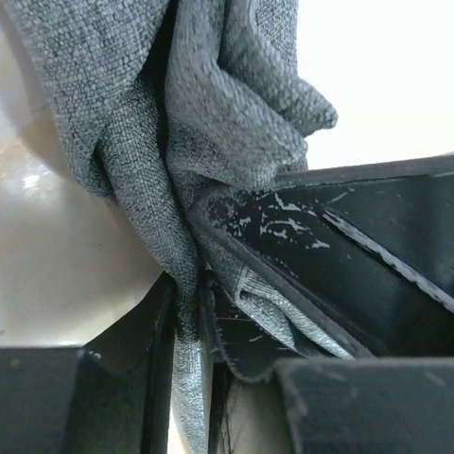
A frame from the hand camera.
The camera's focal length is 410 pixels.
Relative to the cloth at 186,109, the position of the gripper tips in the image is lower.
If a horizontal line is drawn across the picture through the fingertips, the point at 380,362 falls below it.
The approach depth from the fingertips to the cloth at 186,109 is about 1.1 cm.
